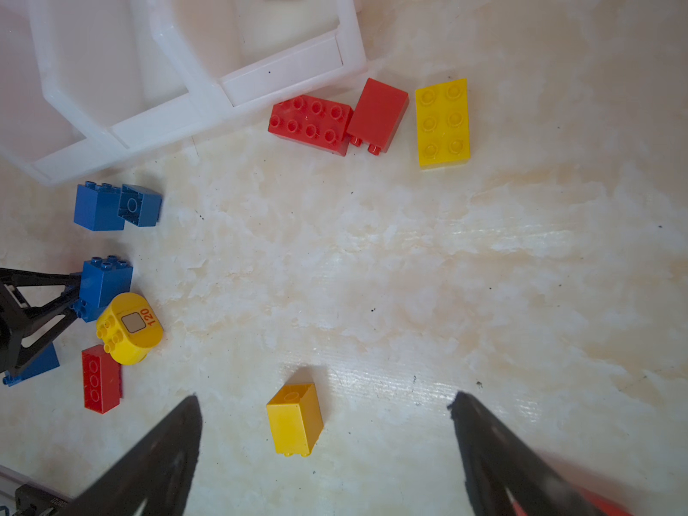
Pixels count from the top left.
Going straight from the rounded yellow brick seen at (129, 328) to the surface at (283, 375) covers 16.1cm.
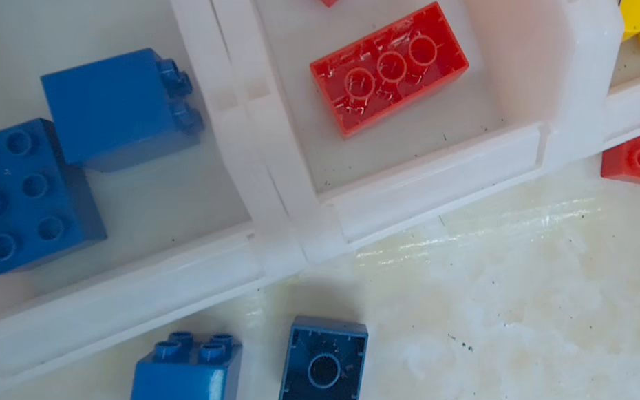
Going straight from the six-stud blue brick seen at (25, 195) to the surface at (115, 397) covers 8.4cm.
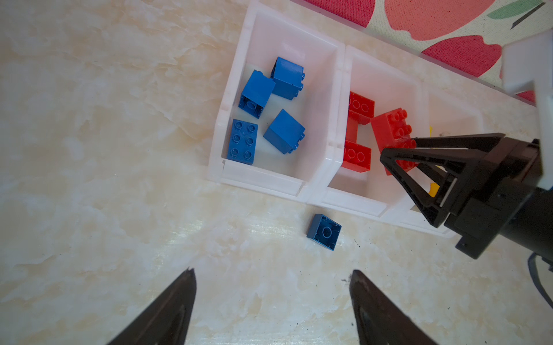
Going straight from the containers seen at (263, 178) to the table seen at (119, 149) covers 16.2cm.
